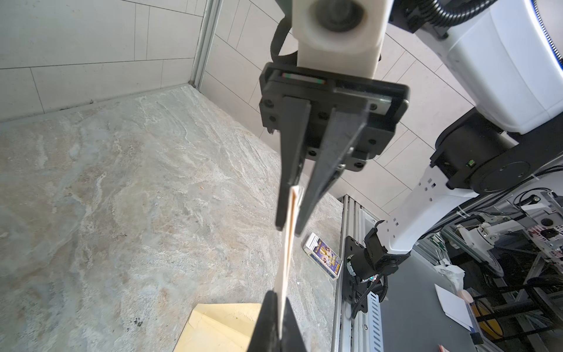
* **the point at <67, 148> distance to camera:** 38 centimetres
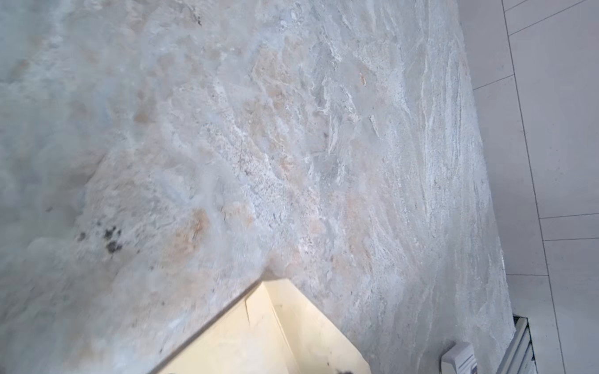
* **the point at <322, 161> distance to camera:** 25 centimetres
